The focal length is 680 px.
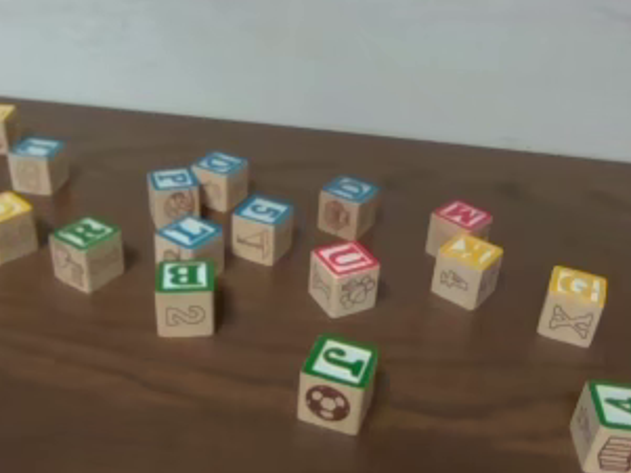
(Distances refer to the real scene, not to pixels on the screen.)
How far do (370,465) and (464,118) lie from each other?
0.38 m

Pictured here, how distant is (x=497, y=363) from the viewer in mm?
370

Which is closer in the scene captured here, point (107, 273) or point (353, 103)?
point (107, 273)

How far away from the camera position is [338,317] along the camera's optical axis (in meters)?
0.39

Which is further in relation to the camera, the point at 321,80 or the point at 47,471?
the point at 321,80

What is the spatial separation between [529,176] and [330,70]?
0.20 m

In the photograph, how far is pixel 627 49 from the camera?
55.9 centimetres

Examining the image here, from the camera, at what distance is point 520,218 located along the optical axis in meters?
0.51

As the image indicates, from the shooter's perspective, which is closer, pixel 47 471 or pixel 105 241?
pixel 47 471

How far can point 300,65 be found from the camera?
1.964 feet

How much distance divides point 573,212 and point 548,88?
12.6cm

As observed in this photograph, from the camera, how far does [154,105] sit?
25.03 inches

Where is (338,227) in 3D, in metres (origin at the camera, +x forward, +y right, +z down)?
(0.465, 0.016, -0.007)

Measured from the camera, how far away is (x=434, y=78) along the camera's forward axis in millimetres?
590

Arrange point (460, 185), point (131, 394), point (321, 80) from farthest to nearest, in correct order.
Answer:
point (321, 80) → point (460, 185) → point (131, 394)

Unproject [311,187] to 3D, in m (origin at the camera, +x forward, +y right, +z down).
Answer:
(0.530, -0.003, -0.038)

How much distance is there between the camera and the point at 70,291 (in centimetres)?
39.9

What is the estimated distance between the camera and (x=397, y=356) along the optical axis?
0.37 metres

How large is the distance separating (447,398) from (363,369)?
5.7 cm

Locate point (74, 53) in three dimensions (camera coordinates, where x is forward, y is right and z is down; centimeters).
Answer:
(61.8, -22.0, -16.8)

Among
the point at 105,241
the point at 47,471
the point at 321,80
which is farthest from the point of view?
the point at 321,80

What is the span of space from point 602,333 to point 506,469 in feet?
0.43

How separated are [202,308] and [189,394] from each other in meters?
0.05
